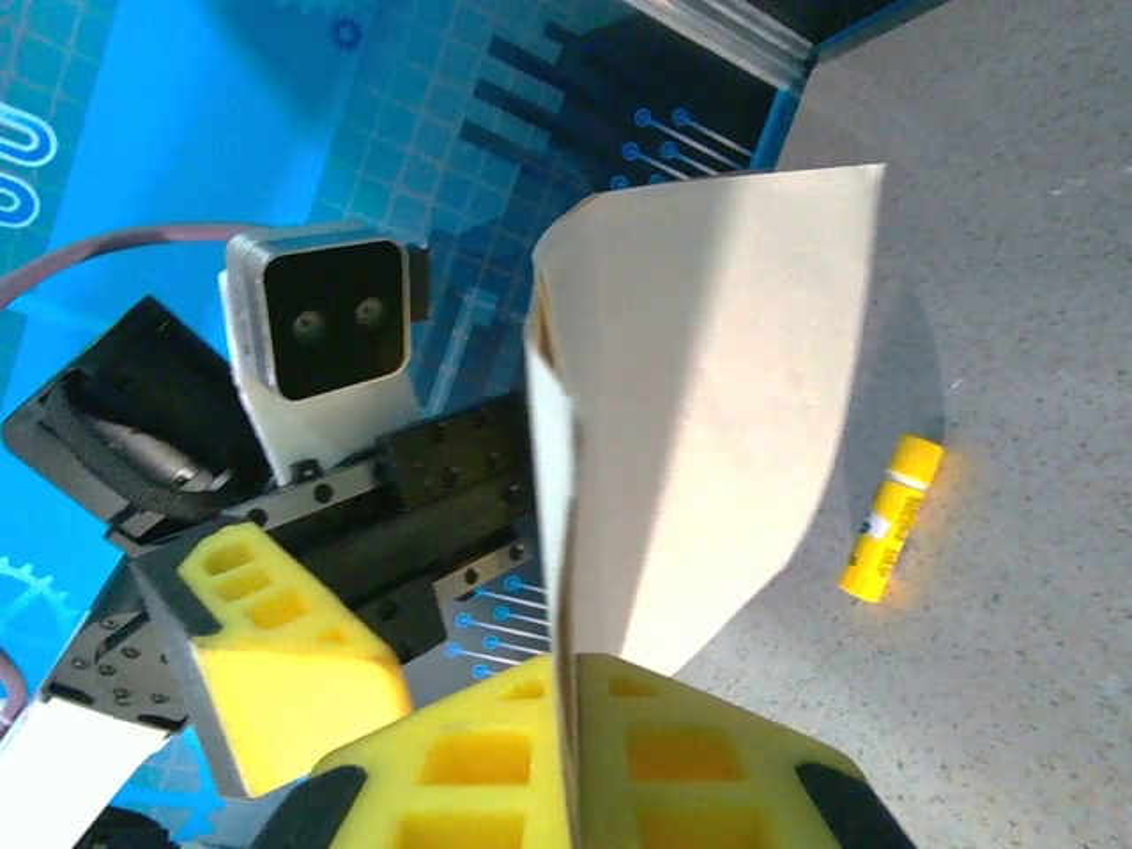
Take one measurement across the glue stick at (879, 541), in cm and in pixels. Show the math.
Real size ~ 10.0 cm
Opposite edges: (856, 596), (924, 441)
Apparent size = sqrt((924 - 856)**2 + (596 - 441)**2) = 169 px
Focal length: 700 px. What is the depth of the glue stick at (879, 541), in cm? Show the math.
Distance from the camera = focal length * real size / apparent size = 700 * 10.0 / 169 = 41.4 cm
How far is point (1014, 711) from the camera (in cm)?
32.7
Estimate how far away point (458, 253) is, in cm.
69.6
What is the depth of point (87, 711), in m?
0.277
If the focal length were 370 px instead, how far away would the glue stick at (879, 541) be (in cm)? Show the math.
Distance from the camera = focal length * real size / apparent size = 370 * 10.0 / 169 = 21.9 cm
